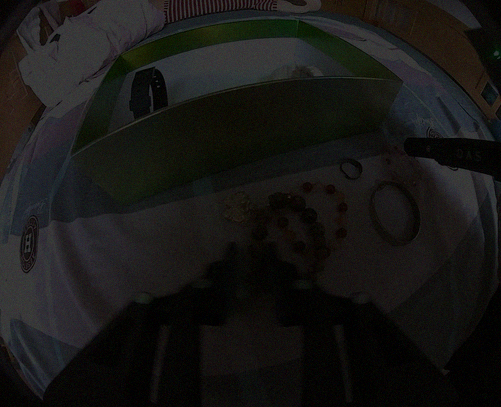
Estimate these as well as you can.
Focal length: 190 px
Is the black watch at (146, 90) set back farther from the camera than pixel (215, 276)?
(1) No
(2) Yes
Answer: (2)
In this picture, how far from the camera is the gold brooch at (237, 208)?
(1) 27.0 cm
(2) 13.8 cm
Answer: (2)
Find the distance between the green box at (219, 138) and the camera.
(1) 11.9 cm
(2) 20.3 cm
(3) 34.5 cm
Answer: (1)
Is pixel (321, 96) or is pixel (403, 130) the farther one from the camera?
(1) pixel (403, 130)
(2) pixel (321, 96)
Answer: (1)
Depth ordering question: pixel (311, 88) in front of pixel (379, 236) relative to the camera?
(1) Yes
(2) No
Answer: (1)
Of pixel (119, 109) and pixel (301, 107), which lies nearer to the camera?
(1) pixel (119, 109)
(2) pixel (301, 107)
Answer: (2)
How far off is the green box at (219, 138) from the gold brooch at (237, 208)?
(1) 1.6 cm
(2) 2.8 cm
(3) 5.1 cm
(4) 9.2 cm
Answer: (3)
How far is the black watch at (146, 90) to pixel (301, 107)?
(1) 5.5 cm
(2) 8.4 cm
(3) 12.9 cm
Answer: (3)
